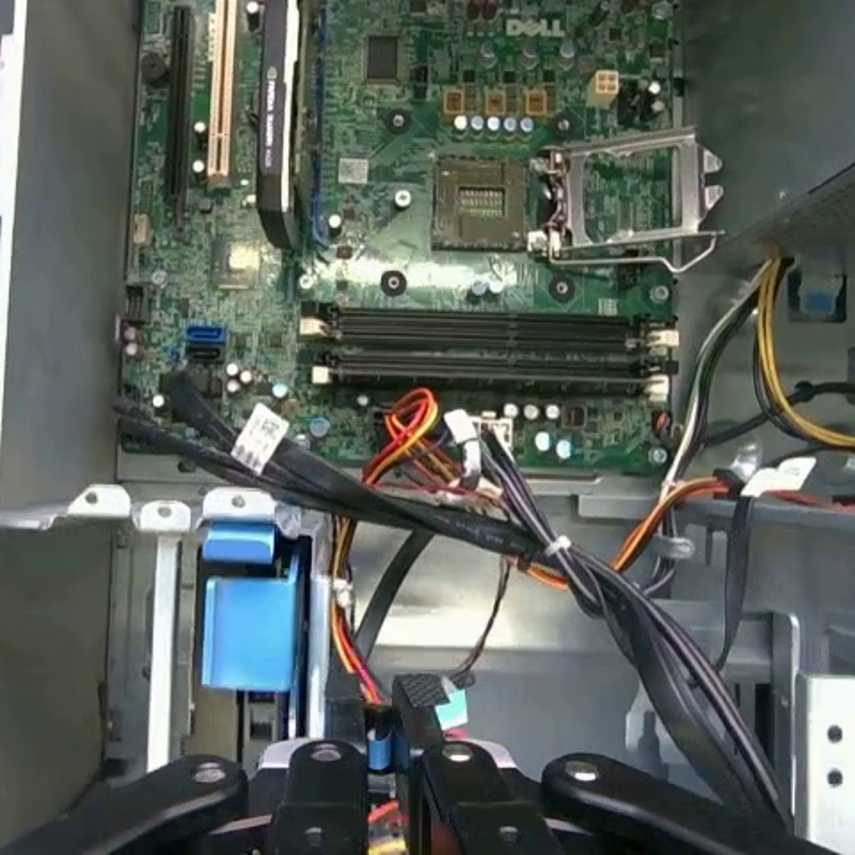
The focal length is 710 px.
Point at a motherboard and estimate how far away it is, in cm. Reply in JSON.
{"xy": [481, 232], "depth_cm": 31.5}
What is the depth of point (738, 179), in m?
0.28
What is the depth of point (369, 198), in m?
0.32
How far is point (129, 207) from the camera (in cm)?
32.1
